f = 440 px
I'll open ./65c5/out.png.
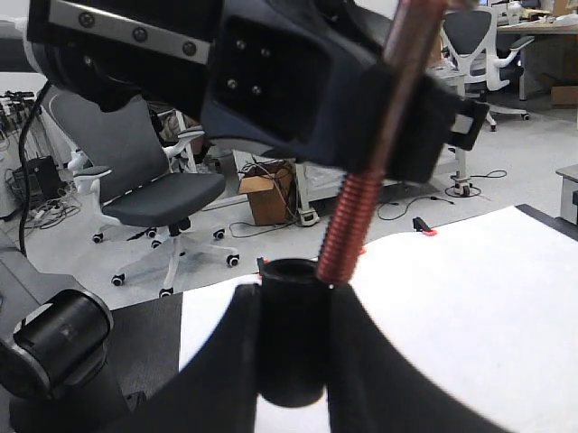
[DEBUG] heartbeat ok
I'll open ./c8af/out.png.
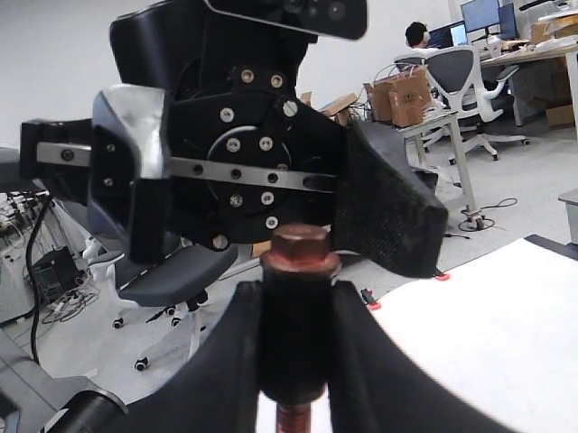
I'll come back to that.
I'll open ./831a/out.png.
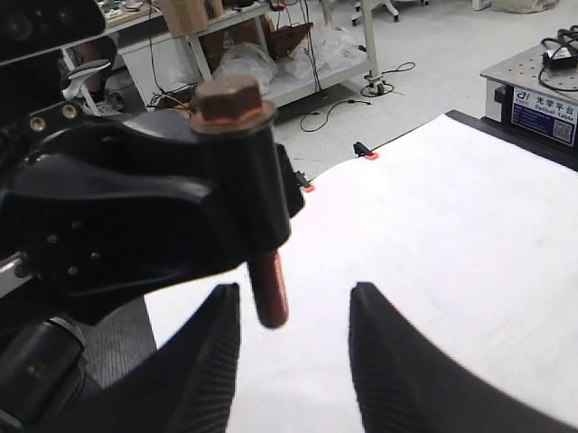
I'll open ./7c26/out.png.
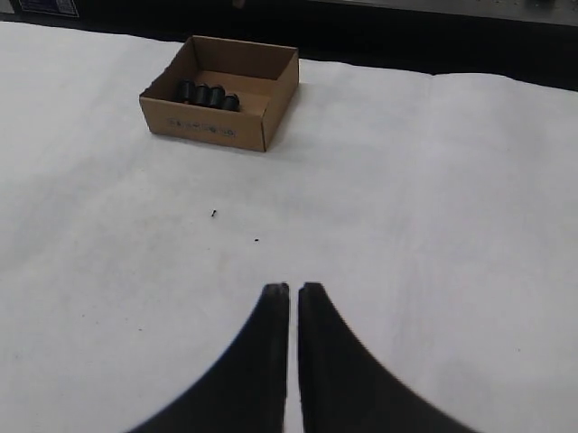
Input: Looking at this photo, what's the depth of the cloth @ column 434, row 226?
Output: About 43.1 cm from the camera.
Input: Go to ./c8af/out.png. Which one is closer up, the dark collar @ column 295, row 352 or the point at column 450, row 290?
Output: Closer: the dark collar @ column 295, row 352
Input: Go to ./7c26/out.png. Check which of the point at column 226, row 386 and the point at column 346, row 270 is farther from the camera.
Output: I think the point at column 346, row 270.
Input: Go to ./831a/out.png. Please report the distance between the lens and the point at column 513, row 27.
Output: Estimated at 280.9 cm.
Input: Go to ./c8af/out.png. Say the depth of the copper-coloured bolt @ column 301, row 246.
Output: The depth is 10.4 cm.
